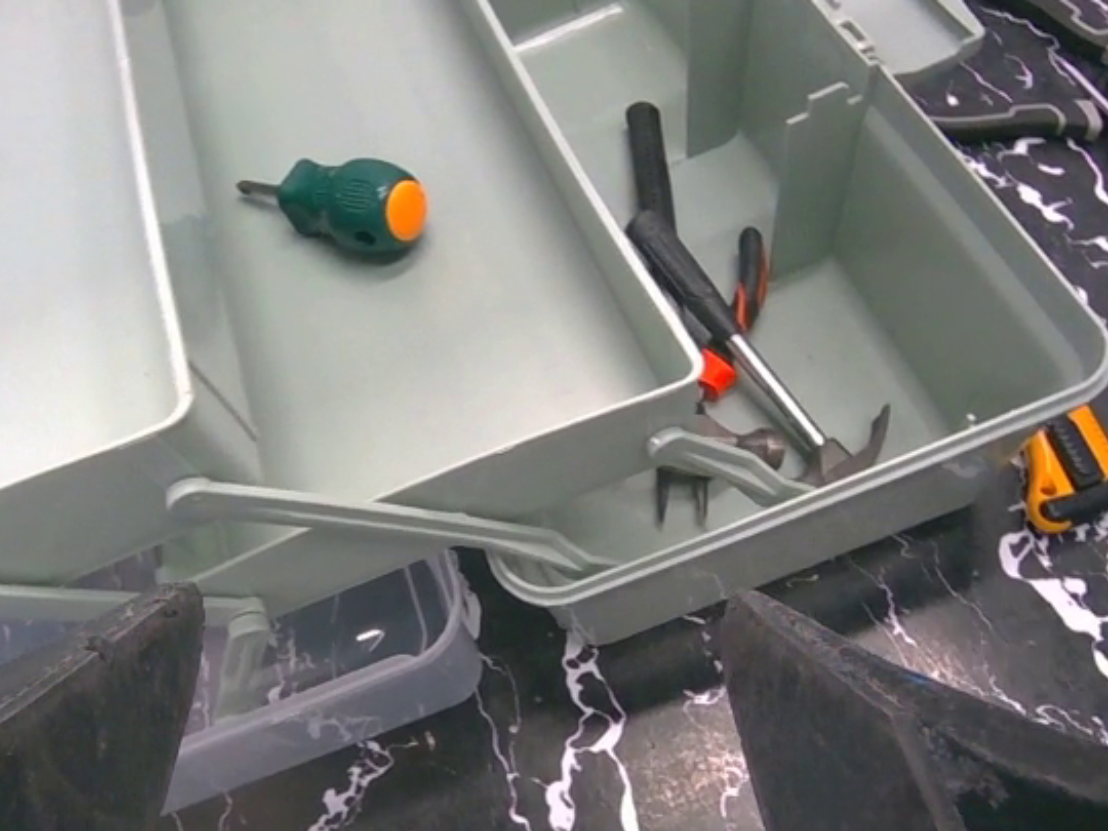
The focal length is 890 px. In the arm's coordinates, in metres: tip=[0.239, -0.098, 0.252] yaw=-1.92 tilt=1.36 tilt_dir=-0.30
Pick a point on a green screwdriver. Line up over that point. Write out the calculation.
Green screwdriver: pixel (351, 204)
Spot straight below the gripper: (602, 809)
Gap right in the image ~ -0.064 m
Gap up in the image ~ 0.194 m
Image right, in the arm's axes = (cos(yaw), sin(yaw)) = (cos(-1.92), sin(-1.92)) = (-0.342, -0.940)
Image up, in the arm's axes = (-sin(yaw), cos(yaw)) = (0.940, -0.342)
Move = gap right * image right + gap up * image up = -0.064 * (-0.342, -0.940) + 0.194 * (0.940, -0.342) = (0.204, -0.006) m
Goal = tip + move = (0.239, -0.098) + (0.204, -0.006) = (0.443, -0.104) m
Distance to move = sqrt(0.204**2 + (-0.006)**2) = 0.204 m
Lined up to begin with (within 0.02 m)? 0.204 >= 0.02, so no
